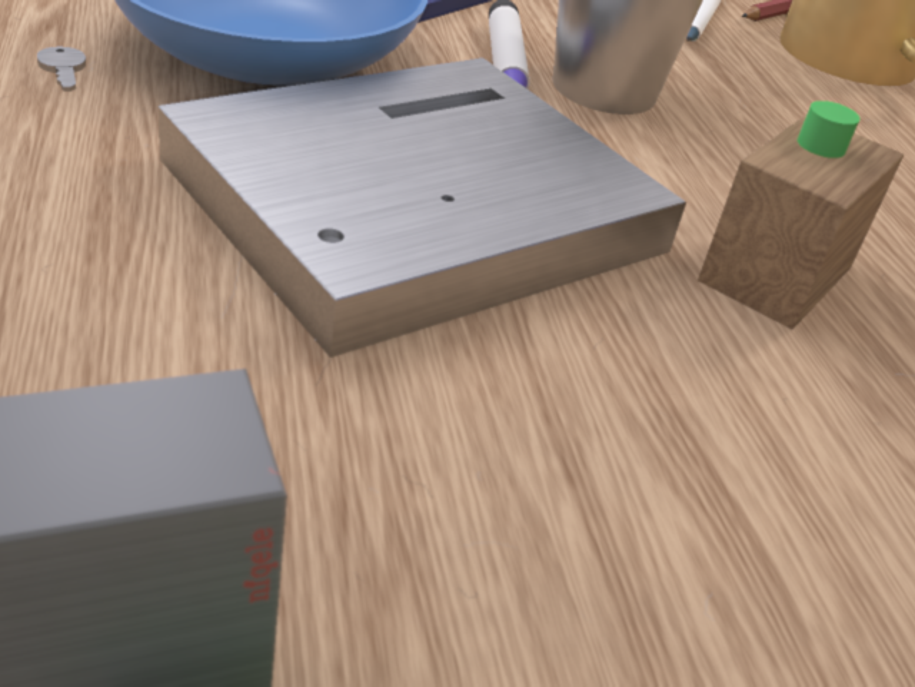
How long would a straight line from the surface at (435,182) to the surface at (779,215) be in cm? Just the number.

13.2

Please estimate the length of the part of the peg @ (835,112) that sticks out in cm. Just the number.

1.5

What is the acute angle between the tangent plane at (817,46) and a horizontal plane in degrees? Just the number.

90

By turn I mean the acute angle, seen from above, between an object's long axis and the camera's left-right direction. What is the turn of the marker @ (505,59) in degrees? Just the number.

89

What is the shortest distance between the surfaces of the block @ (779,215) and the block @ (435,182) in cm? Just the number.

1.8

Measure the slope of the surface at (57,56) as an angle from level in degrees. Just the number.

1

